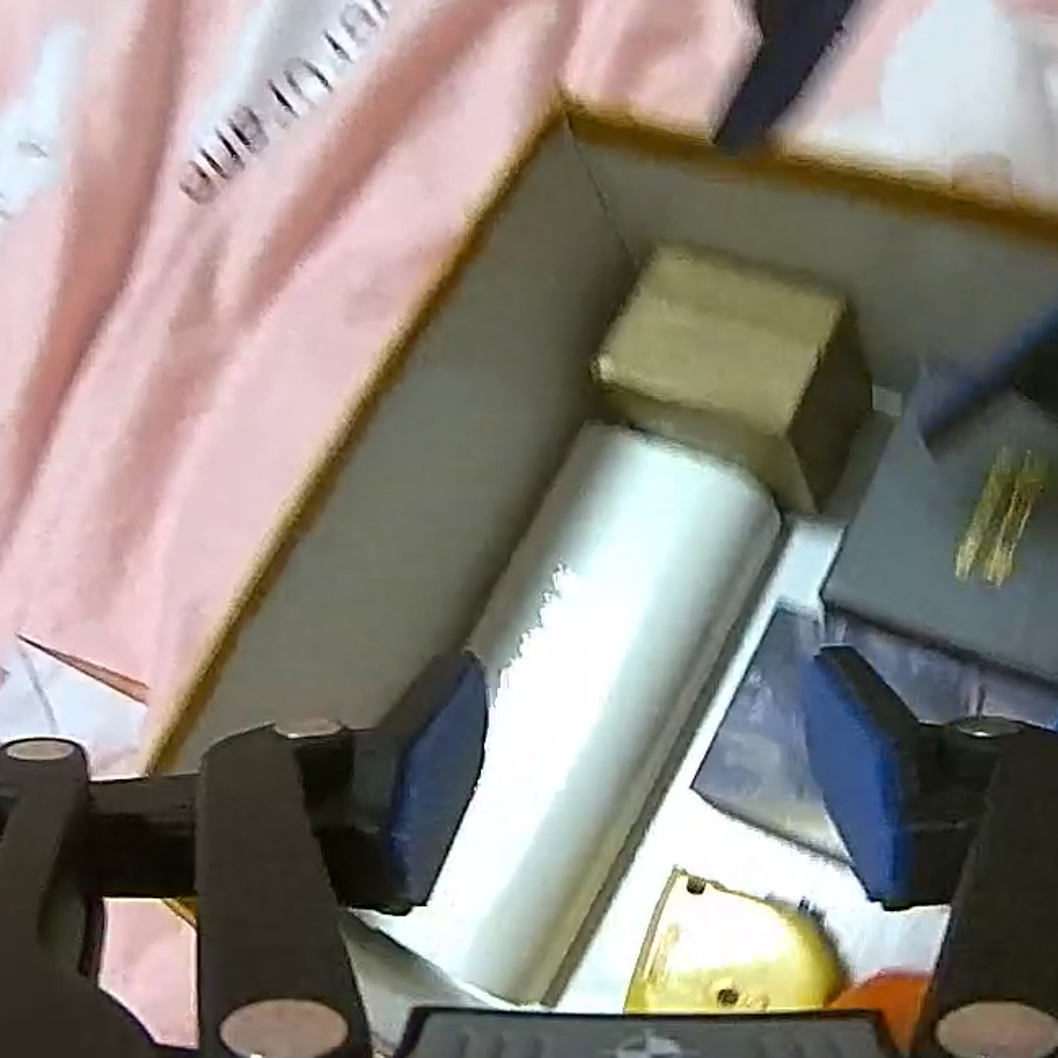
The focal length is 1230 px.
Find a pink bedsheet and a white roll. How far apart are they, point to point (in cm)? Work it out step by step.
Pink bedsheet: pixel (74, 222), depth: about 49.4 cm
White roll: pixel (644, 553), depth: about 33.0 cm
Gap in the image plane: about 27.8 cm
Depth gap = 49.4 - 33.0 = 16.4 cm
Straight-line distance = sqrt(gap in the image plane^2 + depth gap^2) = sqrt(27.8^2 + 16.4^2) = 32.3 cm
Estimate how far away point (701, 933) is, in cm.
29.1
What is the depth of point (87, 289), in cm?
48.7
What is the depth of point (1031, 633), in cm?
28.4
